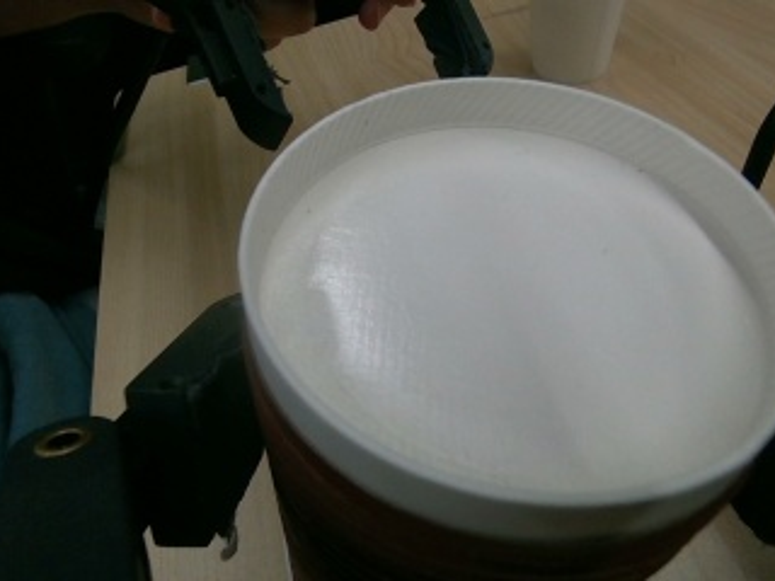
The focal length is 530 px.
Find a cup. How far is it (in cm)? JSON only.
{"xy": [575, 25], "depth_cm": 33.8}
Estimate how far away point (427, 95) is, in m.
0.09
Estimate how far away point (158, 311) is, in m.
0.29
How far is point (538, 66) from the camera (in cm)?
37.8
